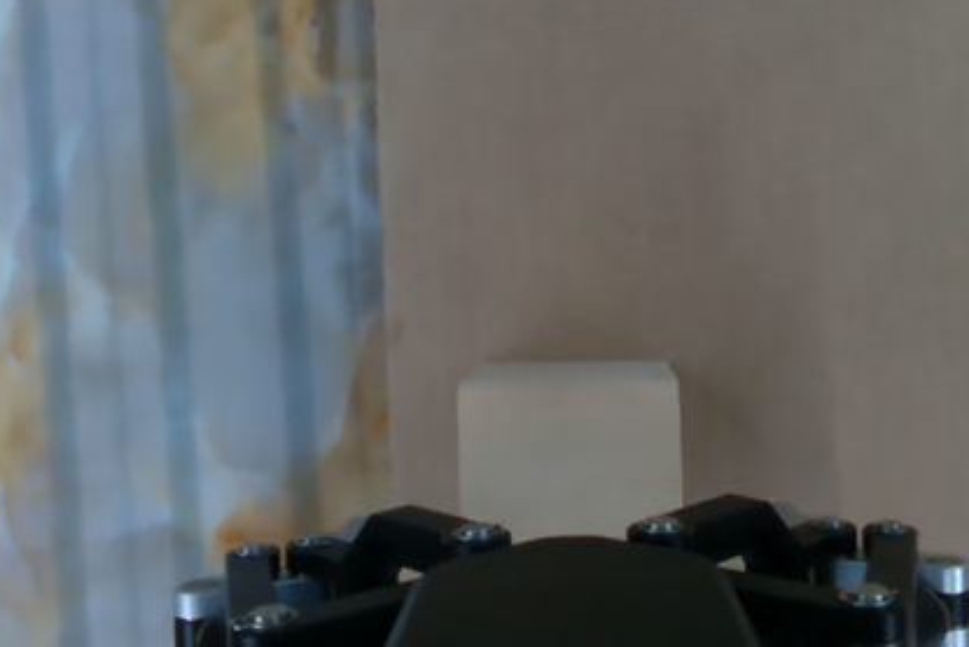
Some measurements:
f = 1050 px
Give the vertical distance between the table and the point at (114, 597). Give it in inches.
0.0
